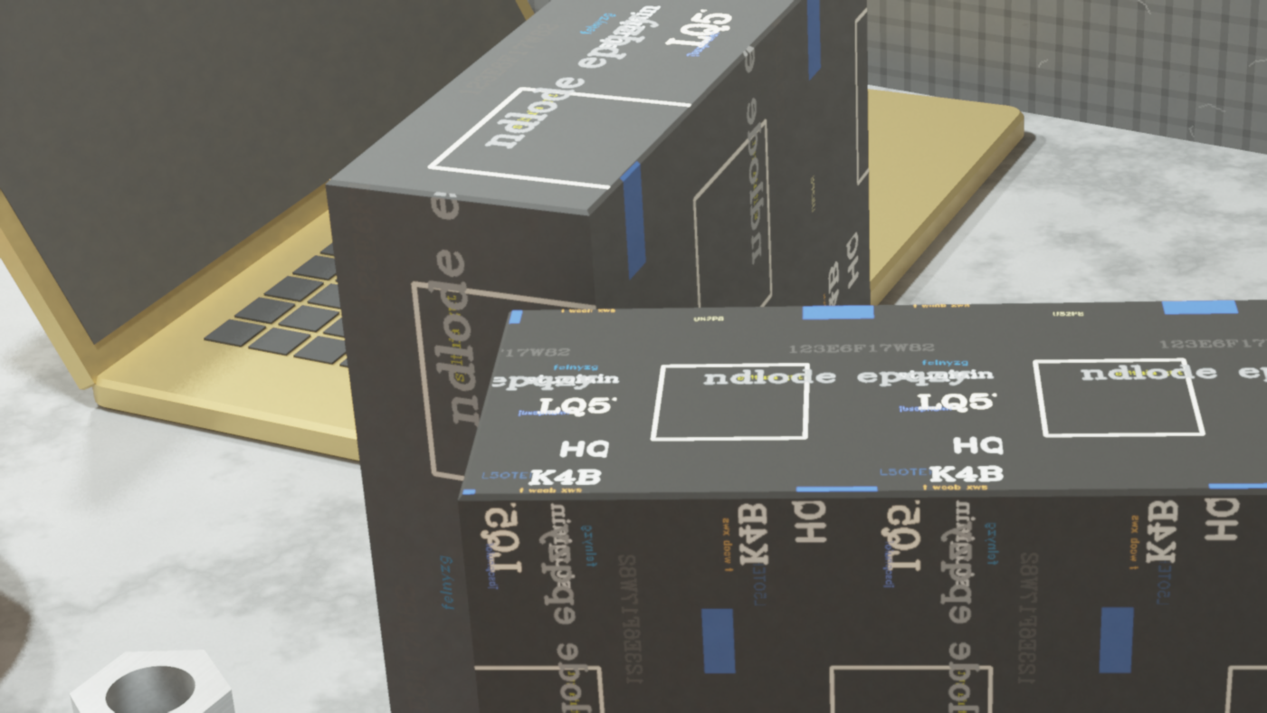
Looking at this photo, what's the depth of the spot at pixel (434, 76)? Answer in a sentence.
The spot at pixel (434, 76) sits about 103.6 cm away.
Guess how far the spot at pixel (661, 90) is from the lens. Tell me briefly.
Roughly 51.2 cm from the viewpoint.
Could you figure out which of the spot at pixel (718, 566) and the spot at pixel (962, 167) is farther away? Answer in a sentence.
It's the spot at pixel (962, 167).
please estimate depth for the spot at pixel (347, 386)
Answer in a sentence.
It's 82.8 cm away.
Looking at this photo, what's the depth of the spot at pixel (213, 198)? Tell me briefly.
91.3 cm or so.
